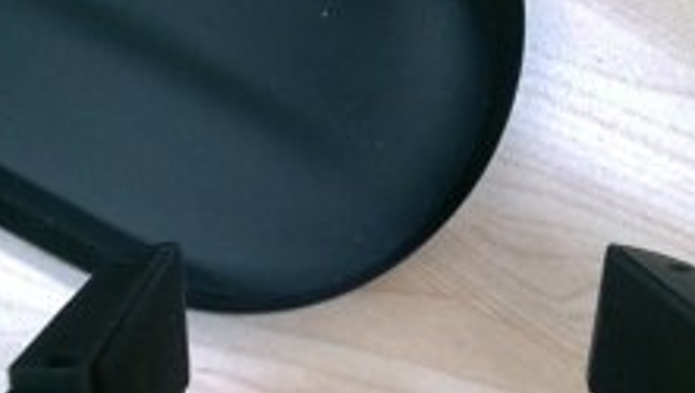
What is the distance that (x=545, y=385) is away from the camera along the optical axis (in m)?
0.210

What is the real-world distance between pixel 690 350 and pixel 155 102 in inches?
6.66

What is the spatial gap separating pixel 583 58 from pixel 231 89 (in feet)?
0.354

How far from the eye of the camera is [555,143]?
8.42 inches

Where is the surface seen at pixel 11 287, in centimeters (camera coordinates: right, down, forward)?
(-10.5, 2.9, 20.9)

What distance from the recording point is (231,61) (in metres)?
0.211

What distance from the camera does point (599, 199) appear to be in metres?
0.213

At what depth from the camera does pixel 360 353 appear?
209mm

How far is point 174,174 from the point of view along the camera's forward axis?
0.209 m

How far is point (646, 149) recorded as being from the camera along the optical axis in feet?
0.703

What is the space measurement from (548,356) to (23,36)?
0.620ft

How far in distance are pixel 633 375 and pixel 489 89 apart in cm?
13.0

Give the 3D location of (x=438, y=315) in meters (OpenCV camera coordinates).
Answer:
(0.028, 0.037, 0.210)

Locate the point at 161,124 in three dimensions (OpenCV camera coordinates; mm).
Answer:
(-57, -22, 210)

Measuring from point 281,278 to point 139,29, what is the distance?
0.086m

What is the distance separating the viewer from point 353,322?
21.0cm

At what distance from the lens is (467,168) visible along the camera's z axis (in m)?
0.210

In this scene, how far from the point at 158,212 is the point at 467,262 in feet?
0.315
